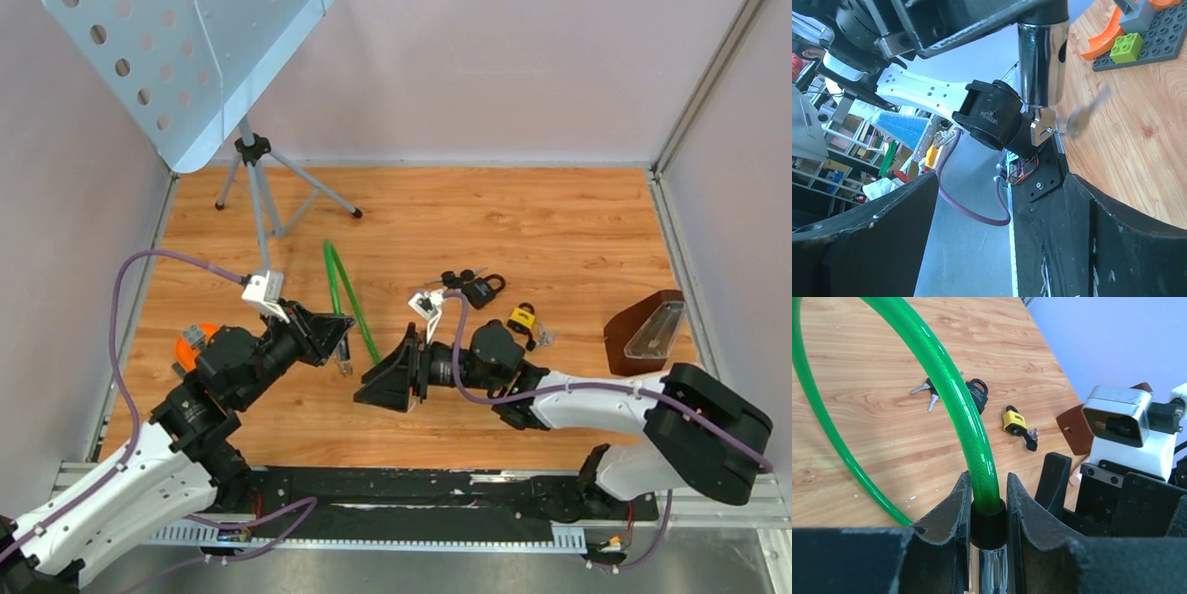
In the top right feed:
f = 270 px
- how far is the key located at 1044,124 off the gripper centerline, left or right?
- Right: 0.064 meters.
- Does the TCP fall short of the toy-brick plate located at 1145,30 after 0.16 meters along its heading? (yes/no)
- Yes.
- Lateral offset direction of the chrome barrel located at 1042,55 relative to the TCP: left or right?
- Right.
- Relative to my gripper, is the toy-brick plate located at 1145,30 on the left or the right?
- Right.
